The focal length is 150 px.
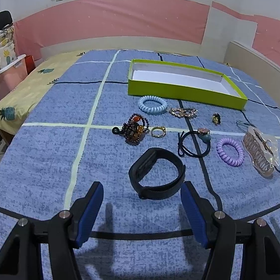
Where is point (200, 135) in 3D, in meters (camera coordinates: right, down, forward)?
(0.091, -0.008, 0.221)

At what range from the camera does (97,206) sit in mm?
97

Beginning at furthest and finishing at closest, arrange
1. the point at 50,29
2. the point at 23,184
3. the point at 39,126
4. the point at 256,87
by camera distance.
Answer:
1. the point at 50,29
2. the point at 256,87
3. the point at 39,126
4. the point at 23,184

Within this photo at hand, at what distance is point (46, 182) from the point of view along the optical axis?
0.498 feet

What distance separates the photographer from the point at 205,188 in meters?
0.16

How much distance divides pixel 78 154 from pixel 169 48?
1.52 metres

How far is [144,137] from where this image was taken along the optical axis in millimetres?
216

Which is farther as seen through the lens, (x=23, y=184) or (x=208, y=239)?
(x=23, y=184)

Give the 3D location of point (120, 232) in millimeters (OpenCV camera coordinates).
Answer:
(-19, 86, 124)

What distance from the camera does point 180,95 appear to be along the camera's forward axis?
287 millimetres

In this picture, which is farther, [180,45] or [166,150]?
[180,45]

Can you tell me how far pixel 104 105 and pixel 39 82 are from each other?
0.97m

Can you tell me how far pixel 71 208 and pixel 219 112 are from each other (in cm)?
30.9

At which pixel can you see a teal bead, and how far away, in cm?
(205, 138), 21.3 cm

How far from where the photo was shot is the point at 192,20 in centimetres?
107.1

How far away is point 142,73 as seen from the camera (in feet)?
1.23

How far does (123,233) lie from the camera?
0.12m

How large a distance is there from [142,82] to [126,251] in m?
0.26
